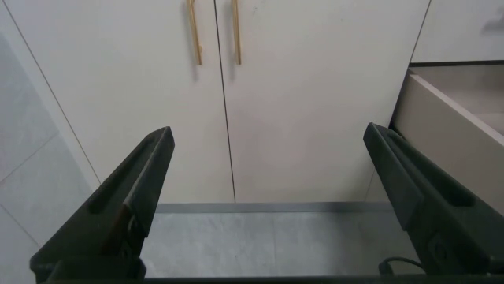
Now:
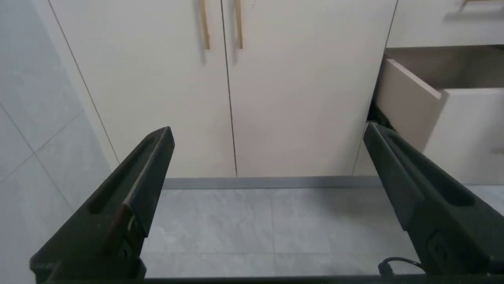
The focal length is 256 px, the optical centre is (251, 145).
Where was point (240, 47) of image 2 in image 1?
[238, 63]
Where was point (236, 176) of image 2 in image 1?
[235, 201]
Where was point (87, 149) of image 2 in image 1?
[63, 176]
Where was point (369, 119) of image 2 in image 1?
hidden
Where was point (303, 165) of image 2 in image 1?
[310, 190]
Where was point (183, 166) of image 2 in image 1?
[176, 190]
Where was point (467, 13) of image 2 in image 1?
out of view
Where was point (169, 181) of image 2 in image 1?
[160, 206]
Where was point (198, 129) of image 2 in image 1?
[190, 152]
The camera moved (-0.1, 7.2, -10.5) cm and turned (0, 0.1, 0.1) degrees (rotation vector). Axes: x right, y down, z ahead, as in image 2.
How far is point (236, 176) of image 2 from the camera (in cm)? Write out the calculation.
Match in image 1: (235, 201)
Lens distortion: small
With the camera's turn undone = (235, 201) rotated by (0, -0.1, -0.1) degrees = (235, 201)
Disparity in y = 201 - 176 = 25 px
Pixels from centre = 201 - 145 = 56 px
Depth = (focal length · move down - pixels from centre · move ahead) / disparity = (256 · 7.2 - 56 · (-10.5)) / 25 = (1843.2 - (-588)) / 25 = 2431.2 / 25 = 97.2 cm
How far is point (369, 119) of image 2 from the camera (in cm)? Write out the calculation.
Match in image 1: hidden, so can't triangulate
Depth ≈ 80.2 cm
